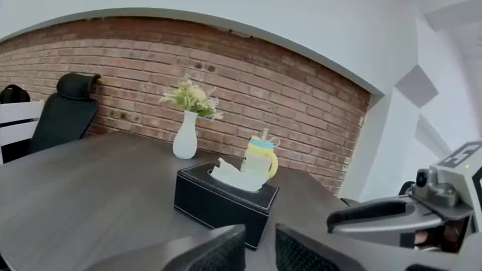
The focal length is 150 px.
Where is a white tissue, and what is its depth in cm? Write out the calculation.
Pixel: (247, 181)
Opposite edges: (214, 167), (260, 186)
Size in pixels = √((260 - 214)² + (186 - 167)²) = 50 px
Physical size ≈ 11.5 cm
Depth = focal length · physical size / size in pixels = 150 · 11.5 / 50 = 34.5 cm
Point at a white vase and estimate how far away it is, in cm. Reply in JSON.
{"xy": [185, 142], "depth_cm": 59.9}
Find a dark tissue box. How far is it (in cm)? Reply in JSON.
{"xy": [210, 201], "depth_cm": 28.0}
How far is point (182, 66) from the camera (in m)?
0.69
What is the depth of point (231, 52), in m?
0.72
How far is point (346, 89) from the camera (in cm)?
89.1
